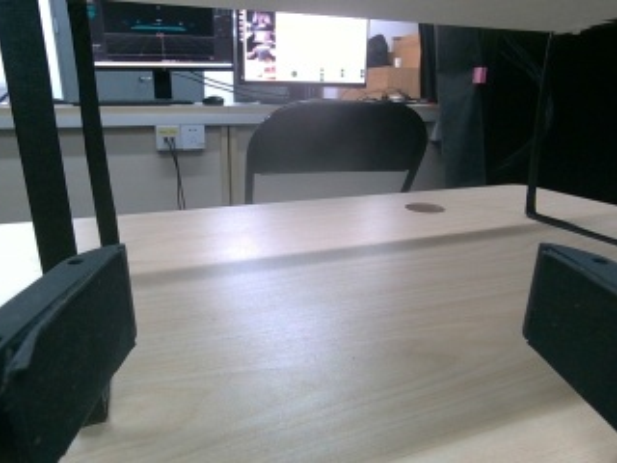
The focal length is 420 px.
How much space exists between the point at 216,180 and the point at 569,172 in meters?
1.211

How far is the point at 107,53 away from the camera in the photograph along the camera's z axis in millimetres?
1591

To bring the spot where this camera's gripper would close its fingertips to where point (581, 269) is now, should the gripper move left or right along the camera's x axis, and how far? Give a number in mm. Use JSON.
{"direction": "right", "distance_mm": 44}

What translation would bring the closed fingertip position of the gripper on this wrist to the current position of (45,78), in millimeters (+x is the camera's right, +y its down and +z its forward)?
(-91, -58, 20)

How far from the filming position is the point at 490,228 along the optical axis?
18.19 inches

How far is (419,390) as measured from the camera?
20.8 cm

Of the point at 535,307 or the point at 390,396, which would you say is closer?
the point at 535,307

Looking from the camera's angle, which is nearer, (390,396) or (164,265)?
(390,396)

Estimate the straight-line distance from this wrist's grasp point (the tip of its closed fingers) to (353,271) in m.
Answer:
0.237

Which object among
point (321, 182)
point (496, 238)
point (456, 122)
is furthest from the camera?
point (321, 182)

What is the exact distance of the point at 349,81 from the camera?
191.0 centimetres

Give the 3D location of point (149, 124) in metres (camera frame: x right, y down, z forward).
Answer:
(-0.542, -0.364, 1.394)

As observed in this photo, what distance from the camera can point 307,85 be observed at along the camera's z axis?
1.860m

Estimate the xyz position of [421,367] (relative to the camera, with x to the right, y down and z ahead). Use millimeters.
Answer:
(59, 72, 224)

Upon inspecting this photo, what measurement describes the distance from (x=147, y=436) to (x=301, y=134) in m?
0.822

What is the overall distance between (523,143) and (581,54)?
31.0 centimetres

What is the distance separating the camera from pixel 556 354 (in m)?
0.081

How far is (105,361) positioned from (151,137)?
4.844ft

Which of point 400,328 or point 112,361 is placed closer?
point 112,361

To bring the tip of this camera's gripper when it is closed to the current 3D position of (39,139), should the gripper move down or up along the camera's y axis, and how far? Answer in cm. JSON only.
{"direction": "up", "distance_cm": 3.9}

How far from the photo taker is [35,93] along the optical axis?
0.440ft

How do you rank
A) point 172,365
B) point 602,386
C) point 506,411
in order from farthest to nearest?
1. point 172,365
2. point 506,411
3. point 602,386

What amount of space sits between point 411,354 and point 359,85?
6.094ft

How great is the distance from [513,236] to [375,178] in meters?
1.309

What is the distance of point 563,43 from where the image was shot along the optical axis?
140.1 centimetres

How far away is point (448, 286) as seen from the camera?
1.057ft

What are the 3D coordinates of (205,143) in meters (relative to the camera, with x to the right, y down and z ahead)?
(-0.376, -0.319, 1.503)
